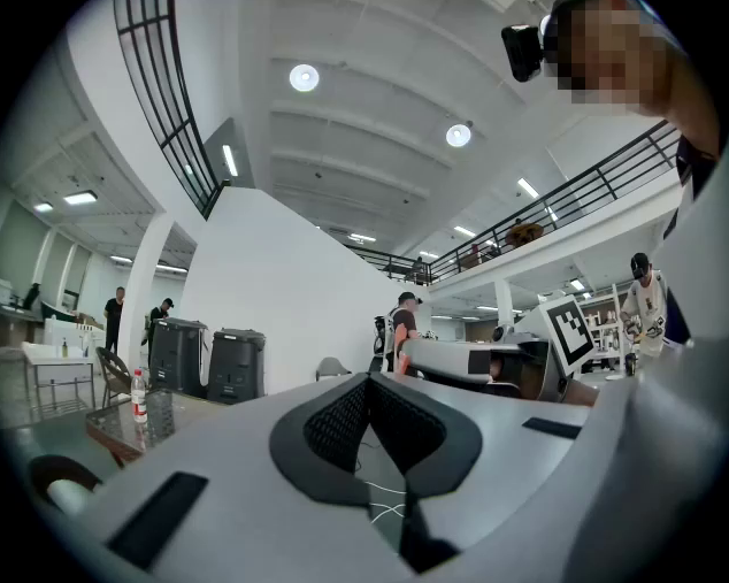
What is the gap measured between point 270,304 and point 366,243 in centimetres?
687.3

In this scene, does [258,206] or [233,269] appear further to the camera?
[258,206]

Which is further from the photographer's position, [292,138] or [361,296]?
[292,138]

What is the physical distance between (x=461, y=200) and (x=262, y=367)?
614.4cm

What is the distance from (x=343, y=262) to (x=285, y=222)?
4.145 feet

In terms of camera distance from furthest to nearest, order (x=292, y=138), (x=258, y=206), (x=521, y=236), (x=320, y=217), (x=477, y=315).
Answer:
(x=477, y=315) > (x=320, y=217) > (x=292, y=138) > (x=521, y=236) > (x=258, y=206)

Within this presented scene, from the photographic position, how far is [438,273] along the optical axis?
6.203m

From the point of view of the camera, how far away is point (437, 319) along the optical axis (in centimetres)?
869.2

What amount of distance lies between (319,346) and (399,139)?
5522 millimetres

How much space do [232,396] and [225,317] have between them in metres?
1.236

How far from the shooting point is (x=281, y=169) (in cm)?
473.5

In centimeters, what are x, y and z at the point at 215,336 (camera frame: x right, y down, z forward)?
(-157.4, 48.0, 148.2)

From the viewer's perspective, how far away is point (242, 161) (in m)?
3.247

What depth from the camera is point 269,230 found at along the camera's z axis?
2.669 m

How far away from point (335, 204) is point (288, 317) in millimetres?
5454

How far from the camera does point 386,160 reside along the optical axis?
15.220 feet

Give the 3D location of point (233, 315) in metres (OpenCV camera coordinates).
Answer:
(-1.924, 0.362, 2.206)

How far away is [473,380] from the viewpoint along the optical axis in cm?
12.4

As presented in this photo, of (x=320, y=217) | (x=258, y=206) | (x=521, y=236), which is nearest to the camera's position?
(x=258, y=206)

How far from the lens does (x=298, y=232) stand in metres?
2.839

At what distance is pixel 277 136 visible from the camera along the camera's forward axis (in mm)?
3665

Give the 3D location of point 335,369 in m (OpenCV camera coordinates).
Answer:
(-0.426, 1.141, 2.389)

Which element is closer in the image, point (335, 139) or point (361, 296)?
point (361, 296)
